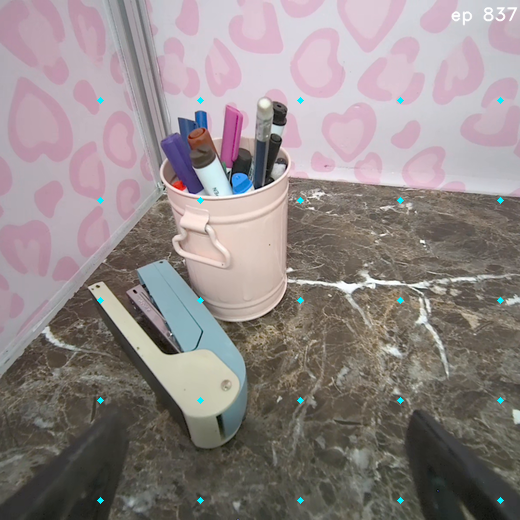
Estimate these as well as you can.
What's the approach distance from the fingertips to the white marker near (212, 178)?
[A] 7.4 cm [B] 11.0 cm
[B] 11.0 cm
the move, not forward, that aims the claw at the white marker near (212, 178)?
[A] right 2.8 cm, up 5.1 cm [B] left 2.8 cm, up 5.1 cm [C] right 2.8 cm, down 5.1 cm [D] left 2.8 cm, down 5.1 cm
[B] left 2.8 cm, up 5.1 cm
